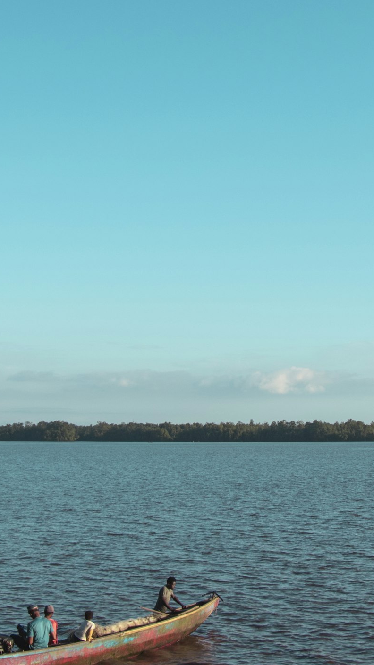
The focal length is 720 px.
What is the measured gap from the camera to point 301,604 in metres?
35.2

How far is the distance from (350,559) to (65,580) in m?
17.7

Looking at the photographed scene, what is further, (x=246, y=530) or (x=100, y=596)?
(x=246, y=530)

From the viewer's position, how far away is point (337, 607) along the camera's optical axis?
3464 cm

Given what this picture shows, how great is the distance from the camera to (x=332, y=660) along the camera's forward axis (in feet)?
90.9

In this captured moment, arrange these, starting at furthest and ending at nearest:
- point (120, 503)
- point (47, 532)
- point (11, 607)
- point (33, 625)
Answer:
point (120, 503) → point (47, 532) → point (11, 607) → point (33, 625)

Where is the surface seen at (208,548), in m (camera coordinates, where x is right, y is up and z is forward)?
(1.44, -14.59, 49.44)

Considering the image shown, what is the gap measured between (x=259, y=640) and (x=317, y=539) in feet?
79.0

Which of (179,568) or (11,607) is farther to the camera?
(179,568)

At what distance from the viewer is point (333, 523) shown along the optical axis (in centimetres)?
6212

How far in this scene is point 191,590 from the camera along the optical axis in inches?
1461

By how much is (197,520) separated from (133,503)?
54.4 feet

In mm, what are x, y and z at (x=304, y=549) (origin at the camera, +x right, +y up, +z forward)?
(7835, -14491, 48961)

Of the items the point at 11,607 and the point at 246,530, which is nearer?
the point at 11,607

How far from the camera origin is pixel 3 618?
32.4 metres

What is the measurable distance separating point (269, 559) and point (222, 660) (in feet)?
58.6

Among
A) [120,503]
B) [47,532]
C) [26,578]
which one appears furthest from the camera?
[120,503]

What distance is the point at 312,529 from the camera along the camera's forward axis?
58.0 metres

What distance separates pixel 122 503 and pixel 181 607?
47256 millimetres

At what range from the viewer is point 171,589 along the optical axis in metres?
31.1

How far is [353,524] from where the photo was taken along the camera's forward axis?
61.3 m

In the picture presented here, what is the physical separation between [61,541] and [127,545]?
5.13m

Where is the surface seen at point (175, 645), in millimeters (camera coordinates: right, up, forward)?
(-467, -12899, 30288)
